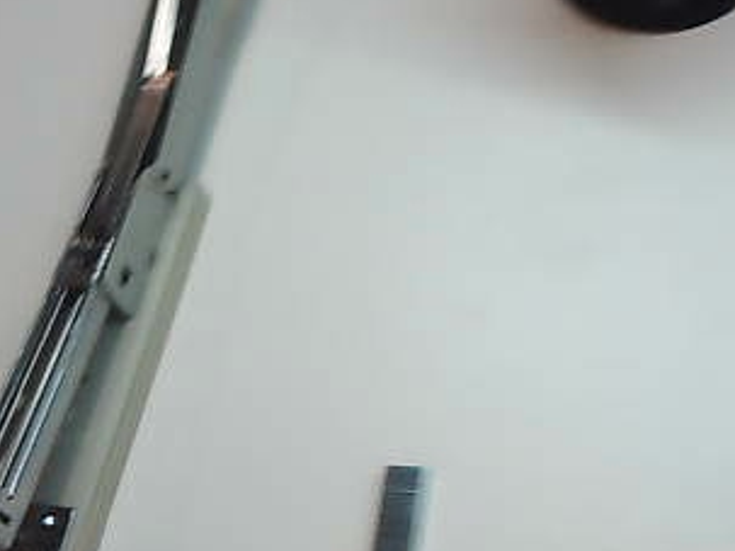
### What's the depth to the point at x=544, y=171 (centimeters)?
Looks like 37.5 cm.

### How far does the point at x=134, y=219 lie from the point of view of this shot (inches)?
Roughly 14.8 in from the viewpoint.

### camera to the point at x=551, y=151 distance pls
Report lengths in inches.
Estimated at 14.9 in.

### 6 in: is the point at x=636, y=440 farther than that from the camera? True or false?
True.

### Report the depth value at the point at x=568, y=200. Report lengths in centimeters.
The point at x=568, y=200 sits about 36.7 cm away.

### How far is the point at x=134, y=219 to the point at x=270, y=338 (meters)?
0.061 m

